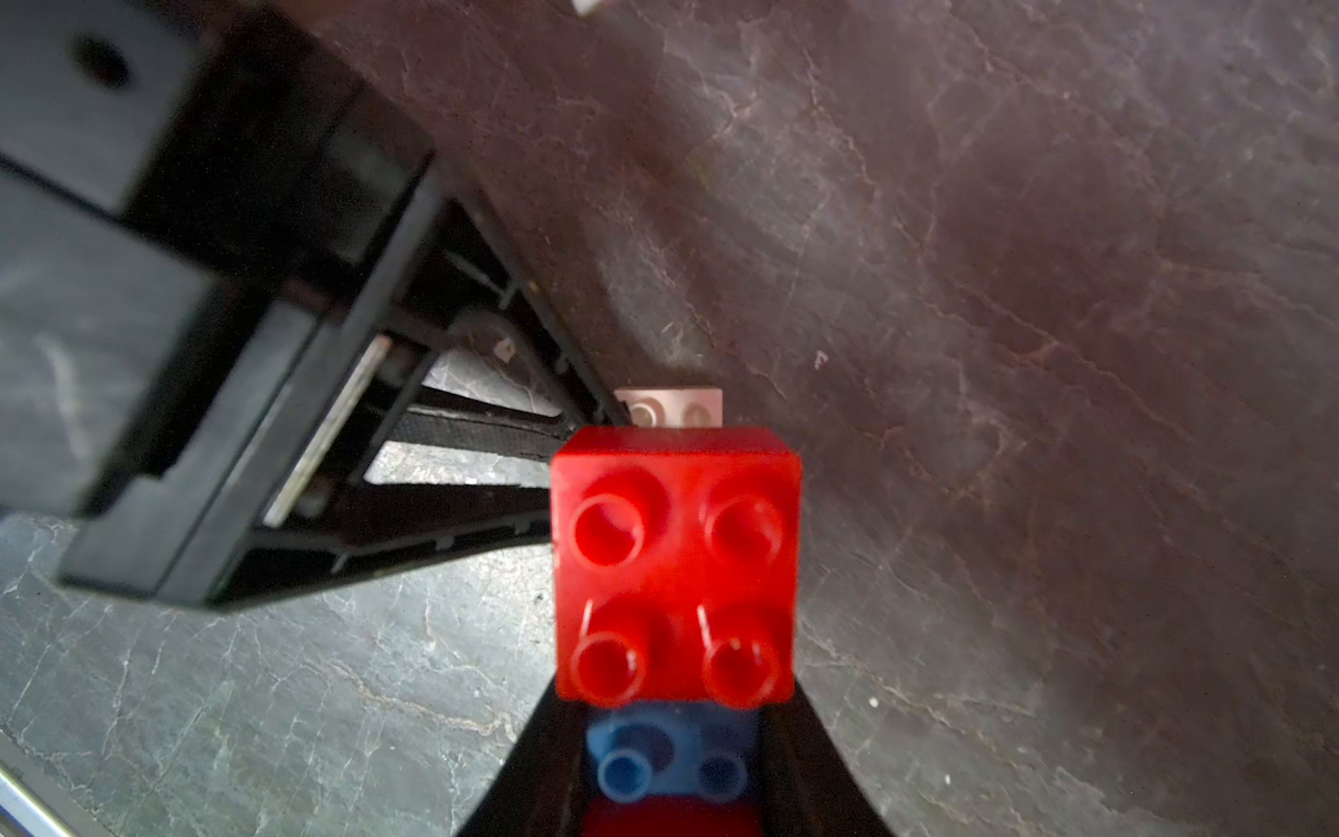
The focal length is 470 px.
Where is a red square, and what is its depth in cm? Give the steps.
Position in the image: (676, 507)
Edges: (555, 567), (796, 568)
Size in pixels = sqrt((796 - 555)^2 + (568 - 567)^2) = 241 px
Physical size ≈ 3.1 cm
Depth = focal length * physical size / size in pixels = 470 * 3.1 / 241 = 6.0 cm
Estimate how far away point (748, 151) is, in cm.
15.2
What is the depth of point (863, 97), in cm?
15.1
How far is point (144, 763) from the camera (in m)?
0.163
